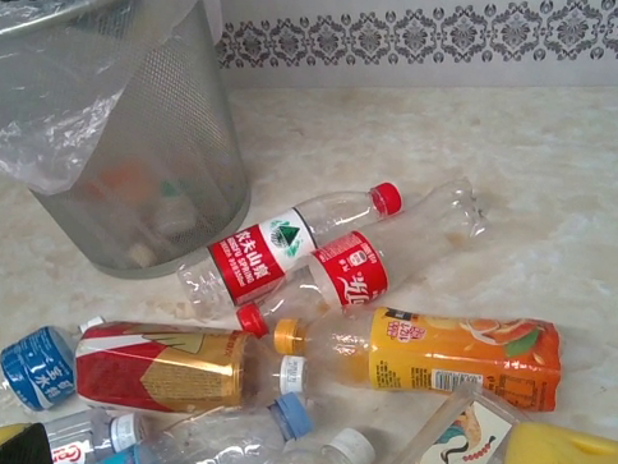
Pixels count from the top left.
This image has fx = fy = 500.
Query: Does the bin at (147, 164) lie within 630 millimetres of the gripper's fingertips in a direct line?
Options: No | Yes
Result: Yes
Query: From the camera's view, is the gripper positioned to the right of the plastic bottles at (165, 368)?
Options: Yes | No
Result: Yes
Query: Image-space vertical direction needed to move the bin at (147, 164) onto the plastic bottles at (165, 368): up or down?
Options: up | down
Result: down
